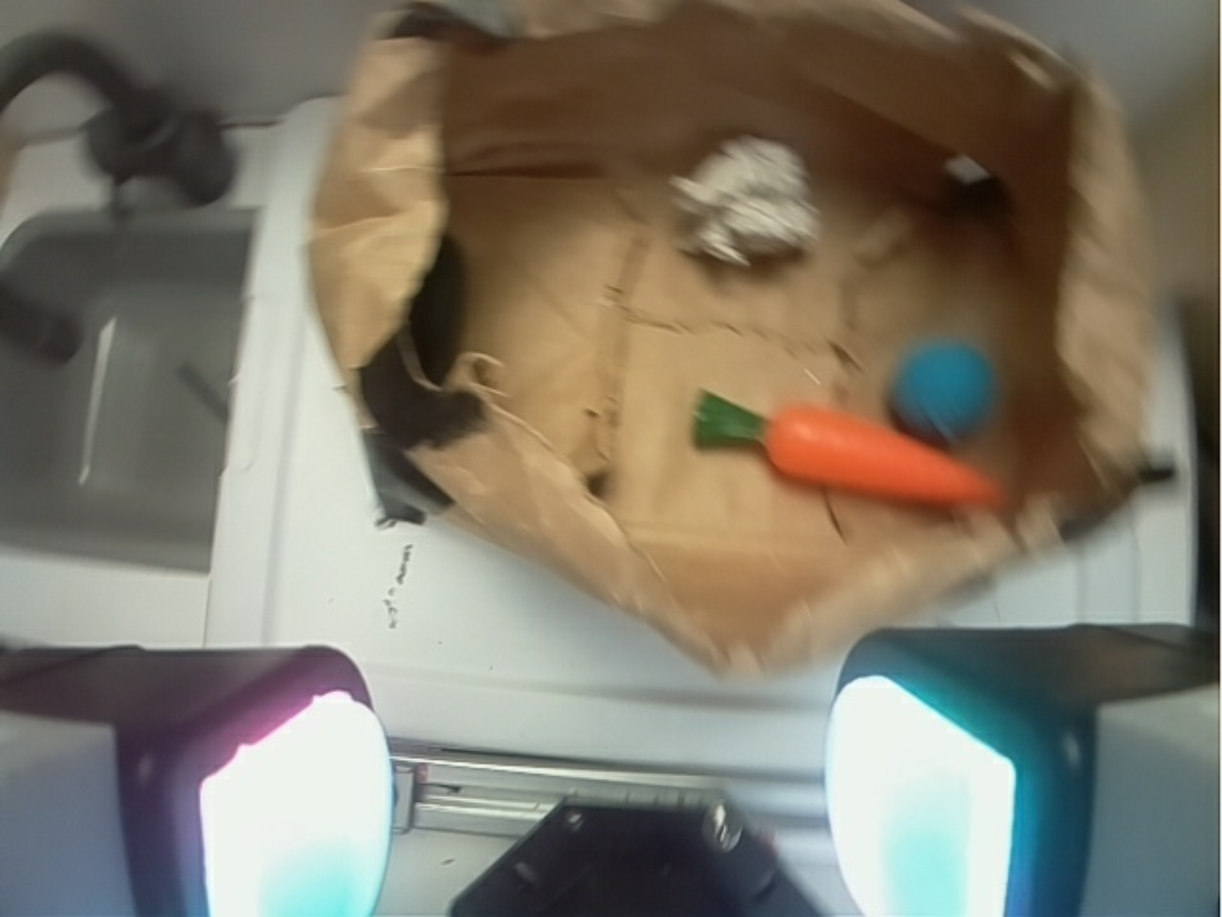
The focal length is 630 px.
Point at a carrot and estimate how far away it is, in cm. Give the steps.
Location: (825, 447)
Opposite edges: (695, 414), (1000, 491)
Span in pixels = sqrt((1000 - 695)**2 + (491 - 414)**2) = 315 px
True span ~ 12.4 cm
Distance from the camera = focal length * true span / span in pixels = 630 * 12.4 / 315 = 24.8 cm
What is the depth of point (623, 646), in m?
0.261
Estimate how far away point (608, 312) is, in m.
0.273
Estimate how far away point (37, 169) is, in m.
0.331
